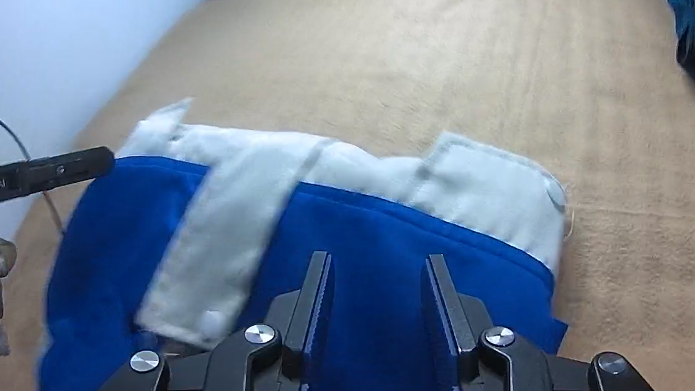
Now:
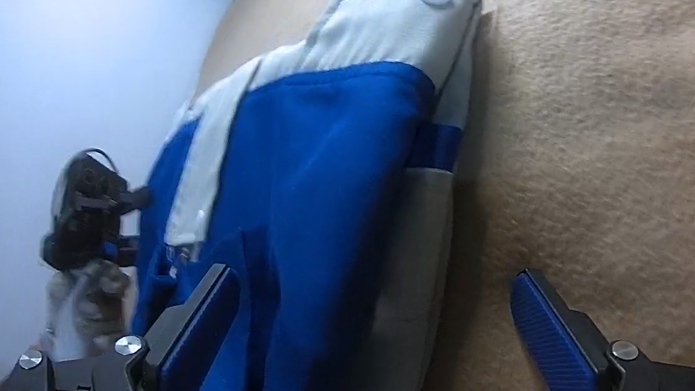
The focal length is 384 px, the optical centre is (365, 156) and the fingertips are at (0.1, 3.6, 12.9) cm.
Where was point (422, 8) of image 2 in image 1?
[550, 205]
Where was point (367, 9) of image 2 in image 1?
[493, 175]
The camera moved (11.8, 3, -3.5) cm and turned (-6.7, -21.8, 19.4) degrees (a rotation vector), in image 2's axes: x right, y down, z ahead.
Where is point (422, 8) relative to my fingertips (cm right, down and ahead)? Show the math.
In image 1: (550, 205)
Lens distortion: large, but it mostly cancels out here
With the camera's turn undone = (550, 205) rotated by (6.7, 21.8, -19.4) degrees = (782, 53)
Parallax in x = 782 - 422 = 360 px
Pixels from centre = 782 - 365 = 417 px
Depth = (focal length * move right - pixels from centre * move ahead) / parallax = (384 * 11.8 - 417 * (-3.5)) / 360 = (4531.2 - (-1459.5)) / 360 = 5990.7 / 360 = 16.6 cm
Right of the camera ~ 2.6 cm
Down from the camera ~ -6.8 cm
From the fingertips = (right, down, depth) - fingertips = (2.6, -6.8, 16.6) - (0.1, 3.6, 12.9) = (2.5, -10.4, 3.7) cm
Between the fingers? no
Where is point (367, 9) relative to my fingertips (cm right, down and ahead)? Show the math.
In image 1: (493, 175)
Lens distortion: small
With the camera's turn undone = (493, 175) rotated by (6.7, 21.8, -19.4) degrees = (679, 46)
Parallax in x = 679 - 367 = 312 px
Pixels from centre = 679 - 365 = 314 px
Depth = (focal length * move right - pixels from centre * move ahead) / parallax = (384 * 11.8 - 314 * (-3.5)) / 312 = (4531.2 - (-1099)) / 312 = 5630.2 / 312 = 18.0 cm
Right of the camera ~ 0.1 cm
Down from the camera ~ -7.3 cm
From the fingertips = (right, down, depth) - fingertips = (0.1, -7.3, 18.0) - (0.1, 3.6, 12.9) = (0.0, -10.9, 5.1) cm
Between the fingers? no
